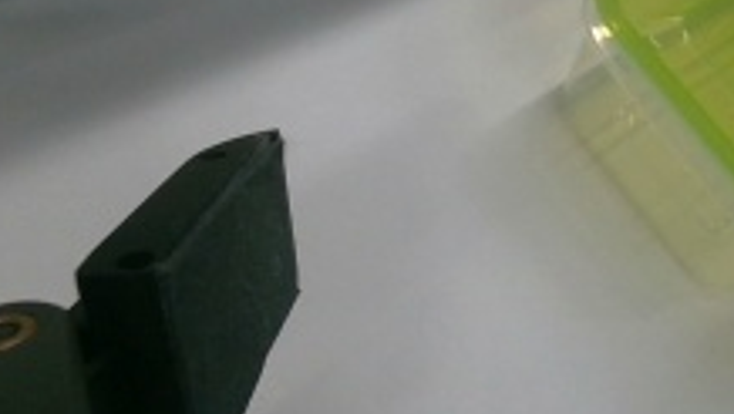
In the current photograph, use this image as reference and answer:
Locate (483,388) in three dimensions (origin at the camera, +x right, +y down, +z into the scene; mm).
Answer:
(29, 45, 177)

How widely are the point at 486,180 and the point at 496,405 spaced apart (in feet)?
0.205

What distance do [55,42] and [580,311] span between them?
15.0 cm

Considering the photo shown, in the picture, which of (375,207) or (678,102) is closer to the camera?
(678,102)

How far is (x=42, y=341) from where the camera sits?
77mm

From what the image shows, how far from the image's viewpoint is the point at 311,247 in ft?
0.604

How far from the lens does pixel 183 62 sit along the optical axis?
199mm

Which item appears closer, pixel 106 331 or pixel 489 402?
pixel 106 331

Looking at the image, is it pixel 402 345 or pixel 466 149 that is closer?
pixel 402 345

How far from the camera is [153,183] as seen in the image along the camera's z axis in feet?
0.599

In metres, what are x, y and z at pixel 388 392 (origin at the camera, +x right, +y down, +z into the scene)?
(0.006, 0.043, 0.172)

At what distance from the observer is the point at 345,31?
8.46 inches

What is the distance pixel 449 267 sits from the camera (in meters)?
0.190

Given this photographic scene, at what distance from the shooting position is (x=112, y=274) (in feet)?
0.251

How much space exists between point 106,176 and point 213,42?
0.048 metres

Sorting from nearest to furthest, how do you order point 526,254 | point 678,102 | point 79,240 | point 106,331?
point 106,331 → point 678,102 → point 79,240 → point 526,254

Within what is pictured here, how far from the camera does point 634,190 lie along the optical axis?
0.214 m

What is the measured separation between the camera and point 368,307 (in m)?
0.180

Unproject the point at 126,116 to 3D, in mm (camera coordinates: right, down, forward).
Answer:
(-57, -22, 188)

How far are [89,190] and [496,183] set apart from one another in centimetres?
10.3

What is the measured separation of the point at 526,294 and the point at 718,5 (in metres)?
0.103

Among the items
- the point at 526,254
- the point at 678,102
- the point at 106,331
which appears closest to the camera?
the point at 106,331

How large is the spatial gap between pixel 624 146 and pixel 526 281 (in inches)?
2.40
